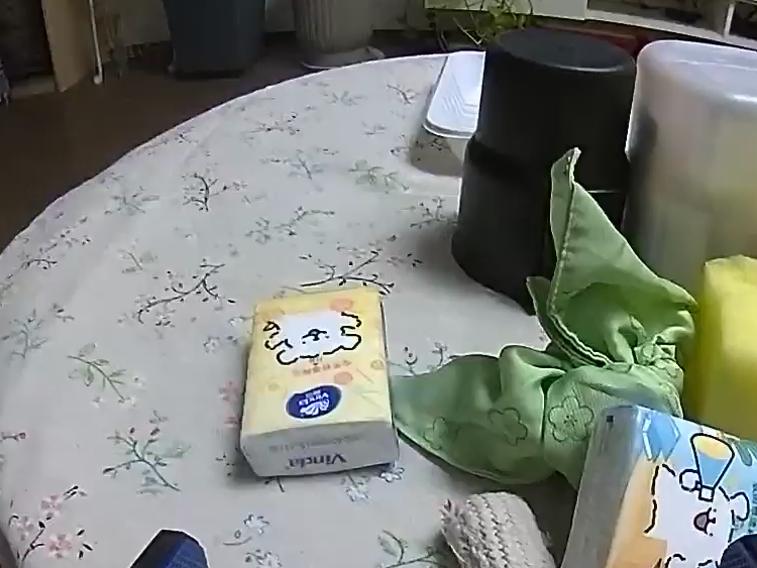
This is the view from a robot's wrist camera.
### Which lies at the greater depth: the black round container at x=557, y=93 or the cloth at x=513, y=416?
Of the black round container at x=557, y=93 and the cloth at x=513, y=416, the more remote from the camera is the black round container.

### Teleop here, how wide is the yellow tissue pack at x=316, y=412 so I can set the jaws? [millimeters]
From the image, the width of the yellow tissue pack at x=316, y=412 is estimated at 52 millimeters.

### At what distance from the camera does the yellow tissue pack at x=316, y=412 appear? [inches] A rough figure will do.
The camera is separated from the yellow tissue pack at x=316, y=412 by 8 inches.

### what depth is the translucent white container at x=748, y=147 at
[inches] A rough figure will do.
Looking through the camera, the translucent white container at x=748, y=147 is about 9 inches away.

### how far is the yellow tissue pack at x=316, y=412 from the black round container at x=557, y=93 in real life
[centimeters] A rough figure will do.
The yellow tissue pack at x=316, y=412 lies at a distance from the black round container at x=557, y=93 of about 16 centimeters.

